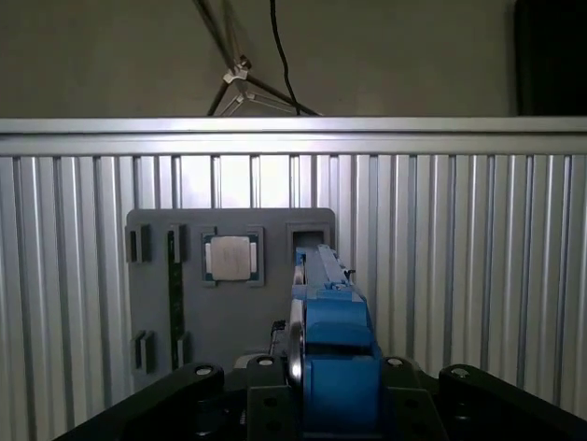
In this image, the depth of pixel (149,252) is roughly 359 millimetres.
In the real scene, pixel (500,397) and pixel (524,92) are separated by 1266 millimetres, point to point.
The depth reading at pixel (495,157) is 377 millimetres.
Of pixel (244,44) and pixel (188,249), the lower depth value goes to pixel (188,249).
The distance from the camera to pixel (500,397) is 99 millimetres.
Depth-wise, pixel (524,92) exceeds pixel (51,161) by 743 millimetres.
